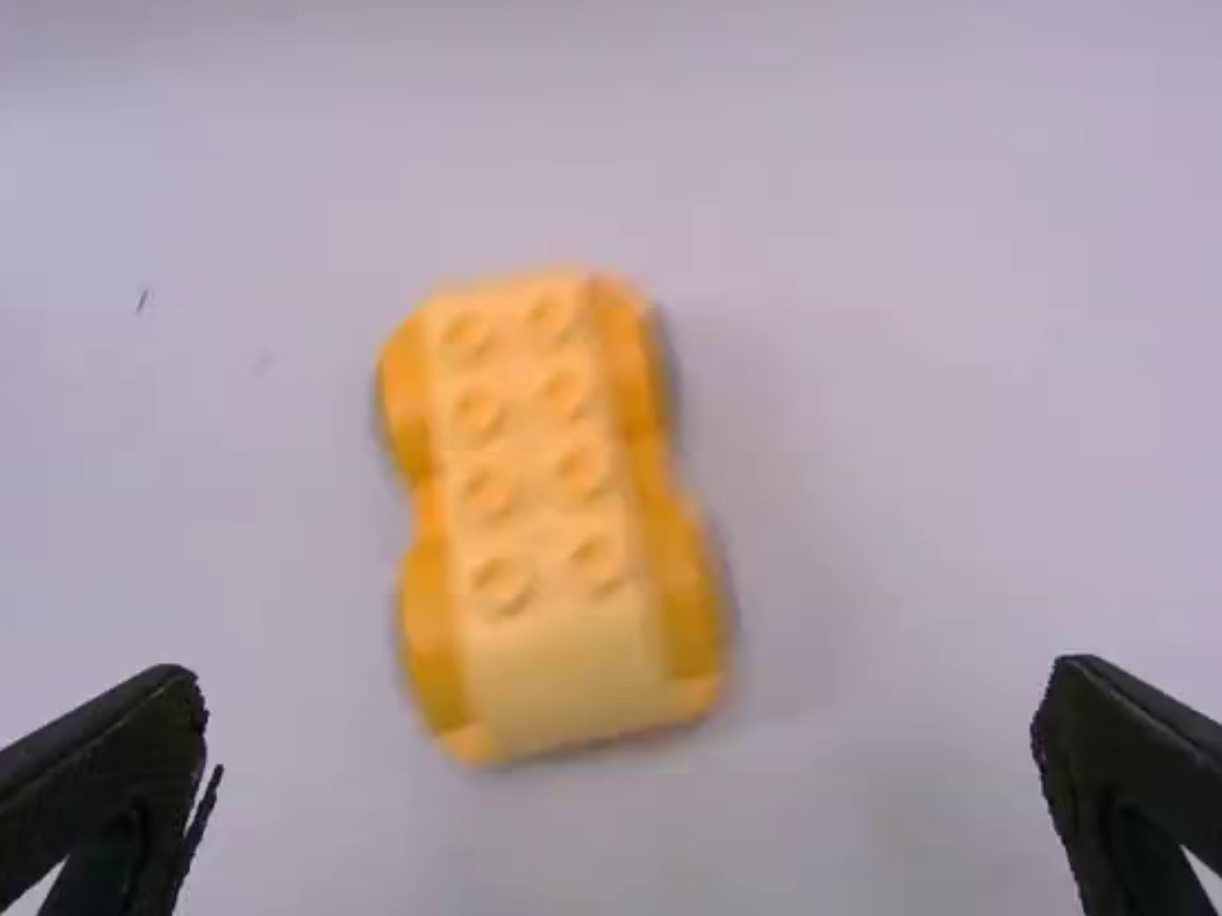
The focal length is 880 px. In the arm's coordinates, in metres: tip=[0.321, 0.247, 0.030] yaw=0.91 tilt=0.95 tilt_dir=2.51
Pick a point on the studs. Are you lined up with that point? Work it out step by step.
Studs: at (581, 474)
Where the gripper would land if lowered straight down: (649, 774)
Error right in the image: about -0.009 m
Error up in the image: about 0.041 m
Image right, in the arm's axes = (cos(yaw), sin(yaw)) = (cos(0.91), sin(0.91)) = (0.614, 0.790)
Image up, in the arm's axes = (-sin(yaw), cos(yaw)) = (-0.790, 0.614)
Move = error right * image right + error up * image up = -0.009 * (0.614, 0.790) + 0.041 * (-0.790, 0.614) = (-0.038, 0.018) m
Target = tip + move = (0.321, 0.247) + (-0.038, 0.018) = (0.283, 0.265) m
Length of the move = sqrt((-0.038)^2 + 0.018^2) = 0.042 m
Lined up (within 0.02 m)? 0.042 >= 0.02, so no
